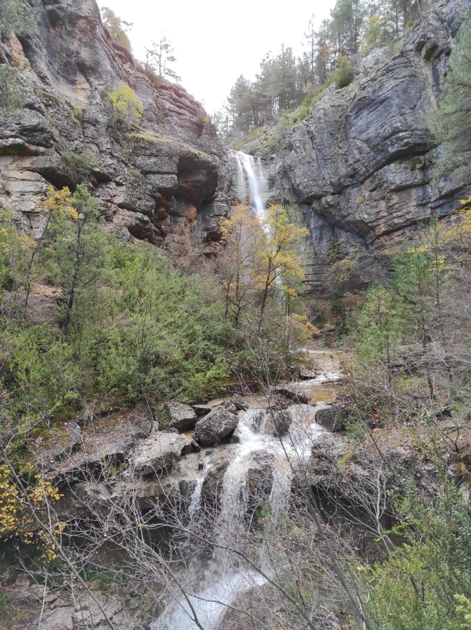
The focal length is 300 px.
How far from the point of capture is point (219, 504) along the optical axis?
5602mm

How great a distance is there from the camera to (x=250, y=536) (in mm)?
4062

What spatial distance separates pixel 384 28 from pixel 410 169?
672 inches

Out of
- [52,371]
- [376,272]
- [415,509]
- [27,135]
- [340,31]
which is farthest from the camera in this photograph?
[340,31]

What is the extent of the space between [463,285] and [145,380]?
312 inches

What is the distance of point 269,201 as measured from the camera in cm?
2148

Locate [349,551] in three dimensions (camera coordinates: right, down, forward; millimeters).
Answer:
(1600, 3301, 4160)

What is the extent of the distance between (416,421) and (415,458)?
579 mm

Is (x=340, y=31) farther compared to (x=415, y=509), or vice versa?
(x=340, y=31)

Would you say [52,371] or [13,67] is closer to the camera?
[52,371]

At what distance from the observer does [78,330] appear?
7.65 m

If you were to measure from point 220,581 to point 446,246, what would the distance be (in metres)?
10.5

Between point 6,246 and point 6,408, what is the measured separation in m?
4.09

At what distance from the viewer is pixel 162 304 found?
391 inches

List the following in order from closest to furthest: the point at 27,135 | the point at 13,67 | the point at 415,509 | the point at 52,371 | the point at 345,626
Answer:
the point at 415,509 < the point at 345,626 < the point at 52,371 < the point at 13,67 < the point at 27,135

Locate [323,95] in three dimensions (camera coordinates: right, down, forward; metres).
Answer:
(6.43, -15.97, 21.64)

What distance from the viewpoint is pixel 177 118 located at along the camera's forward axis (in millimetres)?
19219

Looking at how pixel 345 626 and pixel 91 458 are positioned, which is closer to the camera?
pixel 345 626

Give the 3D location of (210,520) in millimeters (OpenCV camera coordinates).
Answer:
(-382, 3187, 4617)

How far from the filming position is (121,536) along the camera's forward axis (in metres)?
5.08

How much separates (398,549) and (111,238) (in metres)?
12.7

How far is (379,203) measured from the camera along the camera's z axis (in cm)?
1595

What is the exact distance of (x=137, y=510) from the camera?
14.8ft
